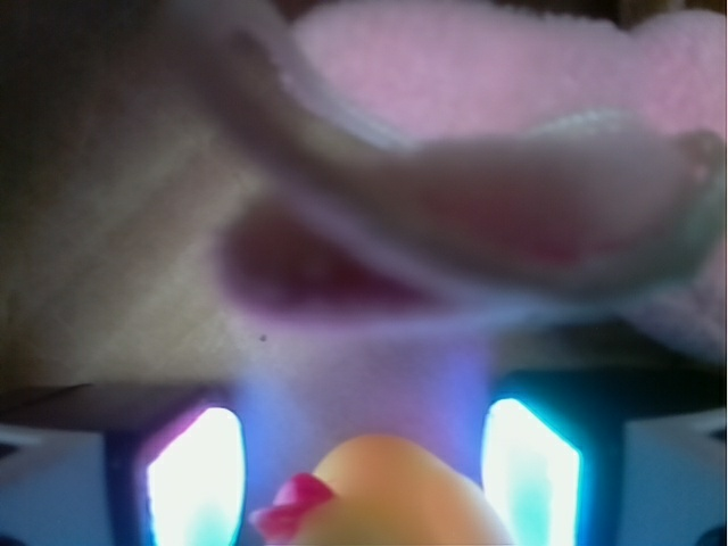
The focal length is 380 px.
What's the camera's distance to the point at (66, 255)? 6.7 centimetres
